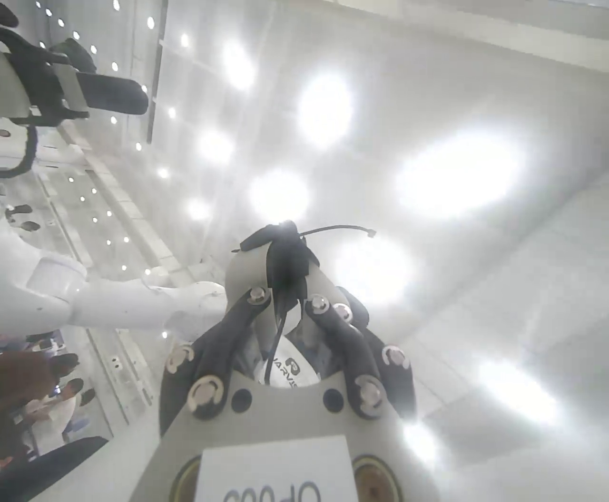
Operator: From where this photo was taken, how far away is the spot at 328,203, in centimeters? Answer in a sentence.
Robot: The distance from the camera to the spot at 328,203 is 427.1 centimeters.
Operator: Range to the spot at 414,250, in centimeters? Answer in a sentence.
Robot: From the lens, the spot at 414,250 is about 409.7 centimeters away.
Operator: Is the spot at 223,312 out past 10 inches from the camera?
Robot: Yes
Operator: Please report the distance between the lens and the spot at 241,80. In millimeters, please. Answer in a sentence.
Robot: From the viewpoint of this photo, the spot at 241,80 is 4100 millimeters away.
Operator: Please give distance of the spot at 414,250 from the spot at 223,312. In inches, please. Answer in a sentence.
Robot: The estimated distance from the spot at 223,312 to the spot at 414,250 is 173.2 inches.
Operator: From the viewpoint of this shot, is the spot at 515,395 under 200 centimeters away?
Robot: No
